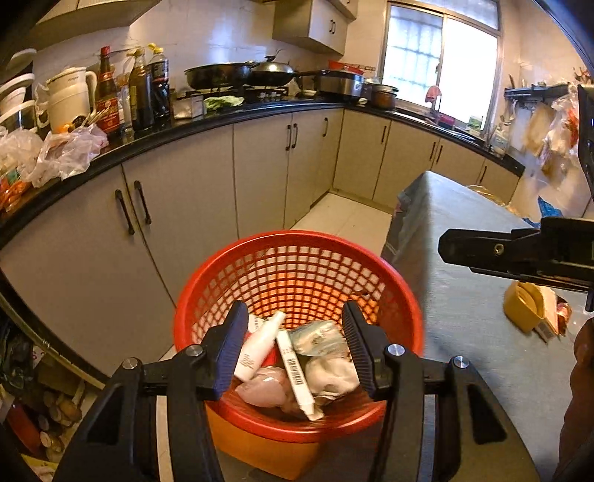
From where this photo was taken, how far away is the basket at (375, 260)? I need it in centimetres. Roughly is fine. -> 23 centimetres
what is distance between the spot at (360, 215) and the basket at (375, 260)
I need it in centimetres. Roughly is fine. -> 156 centimetres
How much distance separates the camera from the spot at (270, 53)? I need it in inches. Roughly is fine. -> 48 inches
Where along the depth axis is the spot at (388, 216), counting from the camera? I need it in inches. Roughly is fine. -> 68 inches
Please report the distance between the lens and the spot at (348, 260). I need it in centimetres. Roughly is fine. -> 25 centimetres
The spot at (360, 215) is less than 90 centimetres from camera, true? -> no
